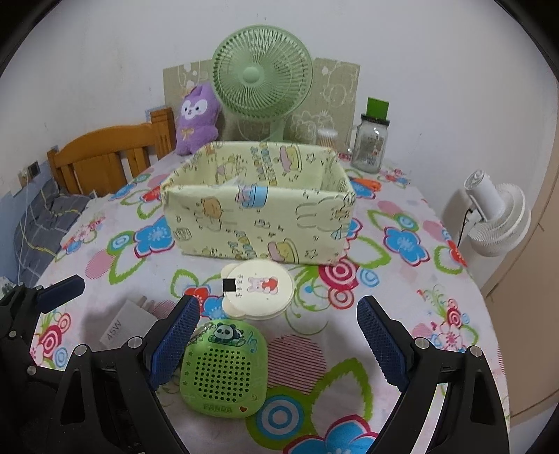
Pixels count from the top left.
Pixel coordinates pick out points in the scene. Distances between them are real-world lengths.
Query: Say how far the spot at column 334, row 308 is from the spot at column 198, row 156.
Result: 25.8 cm
Query: Does the spot at column 435, row 225 appear closer to the camera than the spot at column 367, row 78 in this picture? True or false?
Result: true
Query: Distance of the spot at column 390, row 178 from the lens?
Result: 47.2 cm
Query: what is distance of the spot at column 390, row 206 to the camera
Result: 36.3 cm
Query: Please report the distance between the lens and the spot at column 198, row 156.
Result: 27.0 cm
